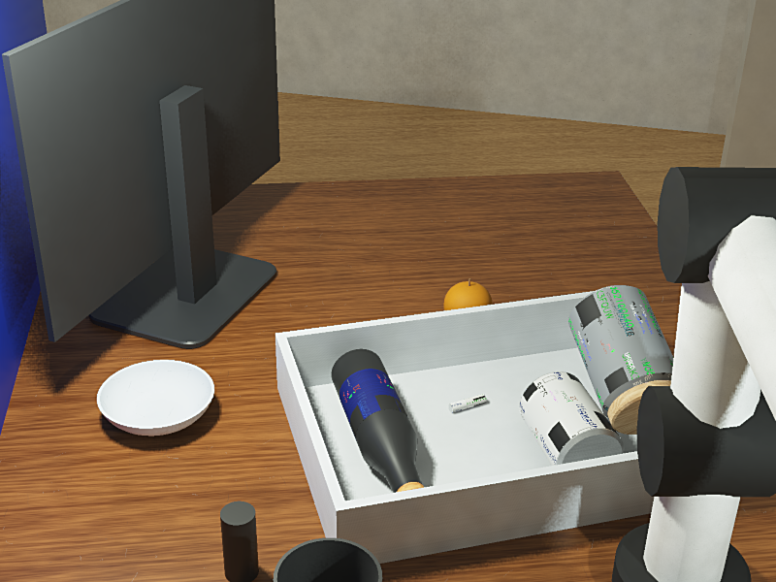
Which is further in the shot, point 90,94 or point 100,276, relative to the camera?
point 100,276

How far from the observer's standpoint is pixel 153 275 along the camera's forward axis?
1.494 m

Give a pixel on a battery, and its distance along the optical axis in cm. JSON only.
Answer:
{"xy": [467, 403], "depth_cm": 126.1}

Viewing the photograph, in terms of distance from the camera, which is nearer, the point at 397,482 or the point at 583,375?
the point at 397,482

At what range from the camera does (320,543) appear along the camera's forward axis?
0.931 meters

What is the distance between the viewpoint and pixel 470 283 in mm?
1400

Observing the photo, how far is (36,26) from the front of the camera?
1535 mm

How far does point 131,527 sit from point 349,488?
218 millimetres

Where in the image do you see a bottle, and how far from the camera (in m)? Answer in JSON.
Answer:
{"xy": [377, 418], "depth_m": 1.153}

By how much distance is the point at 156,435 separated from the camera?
3.928 feet

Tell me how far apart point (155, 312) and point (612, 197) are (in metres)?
0.738

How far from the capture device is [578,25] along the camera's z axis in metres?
3.590

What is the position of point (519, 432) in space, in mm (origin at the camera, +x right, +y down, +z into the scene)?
(144, 154, 1232)

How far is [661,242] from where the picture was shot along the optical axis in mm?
916

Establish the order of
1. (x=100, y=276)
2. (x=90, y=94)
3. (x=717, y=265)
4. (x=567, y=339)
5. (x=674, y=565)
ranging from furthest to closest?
(x=567, y=339) → (x=100, y=276) → (x=90, y=94) → (x=674, y=565) → (x=717, y=265)

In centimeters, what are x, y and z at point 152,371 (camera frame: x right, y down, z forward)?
(-26.8, 9.2, 128.5)

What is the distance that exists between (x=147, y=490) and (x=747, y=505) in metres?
0.607

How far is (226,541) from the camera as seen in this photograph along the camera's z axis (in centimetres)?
101.4

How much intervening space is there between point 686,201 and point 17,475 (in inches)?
28.68
